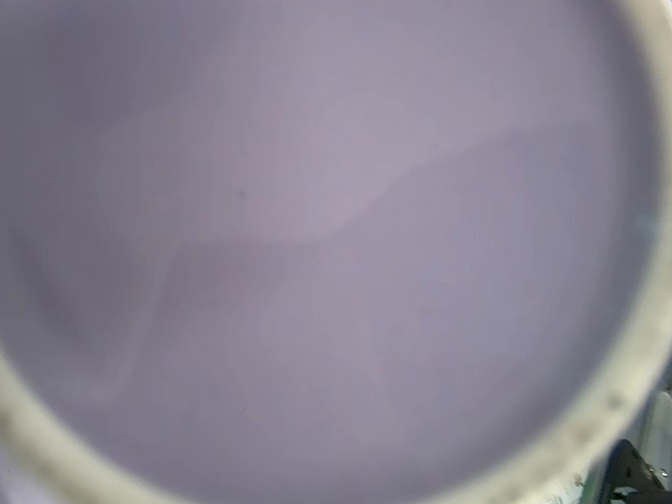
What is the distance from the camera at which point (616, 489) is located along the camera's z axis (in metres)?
0.443

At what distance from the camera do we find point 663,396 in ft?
2.100

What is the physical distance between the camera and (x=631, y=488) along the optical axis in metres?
0.454

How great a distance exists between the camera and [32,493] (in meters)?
0.160
